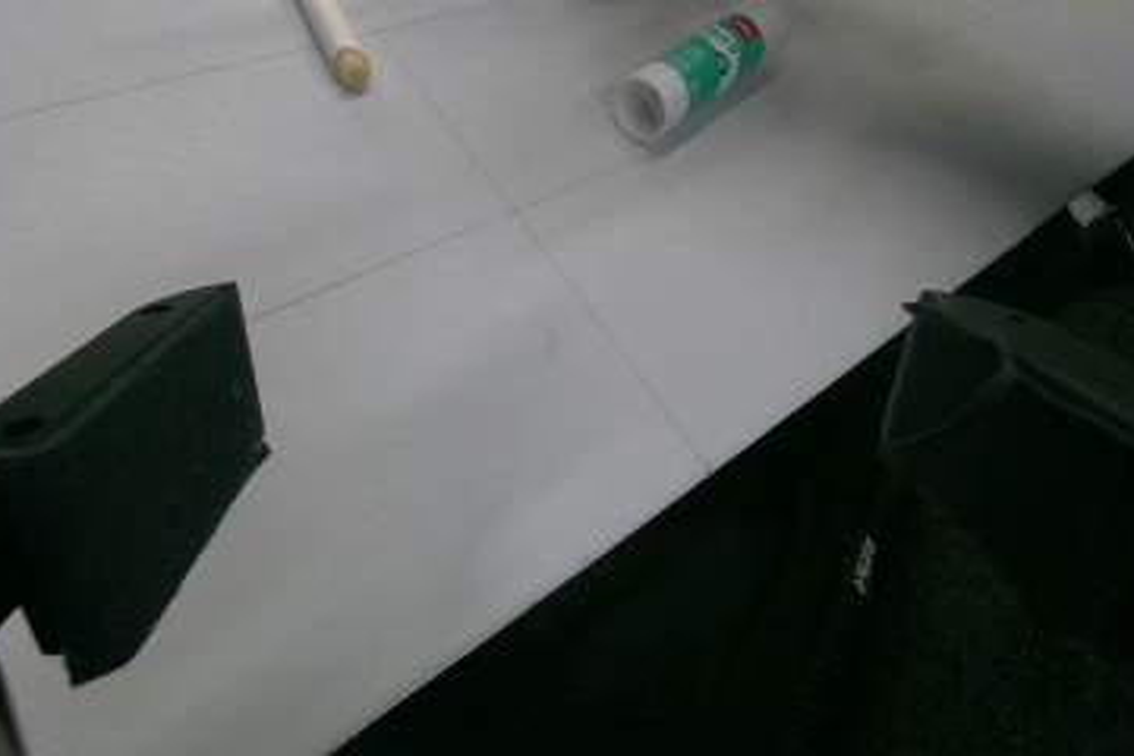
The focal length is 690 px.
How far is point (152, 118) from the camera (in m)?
0.21
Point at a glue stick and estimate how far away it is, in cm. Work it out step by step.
Location: (688, 77)
Edge pixels: (679, 47), (713, 96)
Apparent size = sqrt((713 - 679)**2 + (96 - 47)**2) = 60 px
True size ~ 2.2 cm
Depth = focal length * true size / apparent size = 690 * 2.2 / 60 = 25.3 cm
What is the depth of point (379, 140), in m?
0.23
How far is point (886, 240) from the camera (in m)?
0.28
